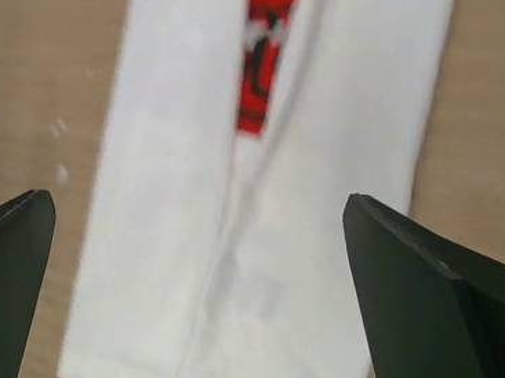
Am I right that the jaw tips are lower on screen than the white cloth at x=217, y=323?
No.
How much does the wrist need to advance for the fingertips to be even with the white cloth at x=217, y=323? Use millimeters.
60 millimeters along the approach axis.
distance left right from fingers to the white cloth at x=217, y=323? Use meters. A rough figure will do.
Roughly 0.01 meters right.
